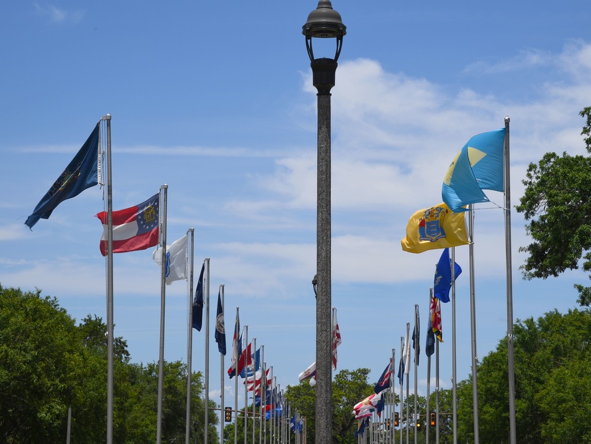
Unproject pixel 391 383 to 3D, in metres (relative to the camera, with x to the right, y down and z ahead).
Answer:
(7.54, 12.59, 74.93)

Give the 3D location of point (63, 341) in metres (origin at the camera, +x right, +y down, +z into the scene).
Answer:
(-13.38, 6.90, 55.44)

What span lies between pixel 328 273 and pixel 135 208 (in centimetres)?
1477

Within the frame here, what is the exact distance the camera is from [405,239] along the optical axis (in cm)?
2703

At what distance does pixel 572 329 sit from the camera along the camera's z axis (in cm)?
7524

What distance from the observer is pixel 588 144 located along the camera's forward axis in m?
32.9

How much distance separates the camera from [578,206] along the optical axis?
31.4 m

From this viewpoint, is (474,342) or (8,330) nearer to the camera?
(474,342)

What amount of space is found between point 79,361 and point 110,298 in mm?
37246

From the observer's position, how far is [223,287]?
45.8 meters

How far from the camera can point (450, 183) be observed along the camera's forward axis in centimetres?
2139

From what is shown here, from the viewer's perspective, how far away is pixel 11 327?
51426 mm

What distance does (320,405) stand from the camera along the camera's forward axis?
12919 mm

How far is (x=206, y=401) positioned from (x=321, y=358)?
114 feet

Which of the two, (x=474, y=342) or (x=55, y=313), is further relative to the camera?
(x=55, y=313)

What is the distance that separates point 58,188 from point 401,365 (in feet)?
139

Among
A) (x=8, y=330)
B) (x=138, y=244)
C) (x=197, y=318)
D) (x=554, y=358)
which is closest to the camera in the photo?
(x=138, y=244)

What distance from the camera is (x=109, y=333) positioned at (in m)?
23.7

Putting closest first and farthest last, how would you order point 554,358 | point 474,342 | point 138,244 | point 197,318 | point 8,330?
point 138,244, point 474,342, point 197,318, point 8,330, point 554,358

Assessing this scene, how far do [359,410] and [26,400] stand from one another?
2634 cm

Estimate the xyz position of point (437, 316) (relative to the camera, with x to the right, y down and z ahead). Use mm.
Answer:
(6088, 4059, 41164)

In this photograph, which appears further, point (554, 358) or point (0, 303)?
point (554, 358)

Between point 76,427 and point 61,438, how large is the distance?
1.49 metres
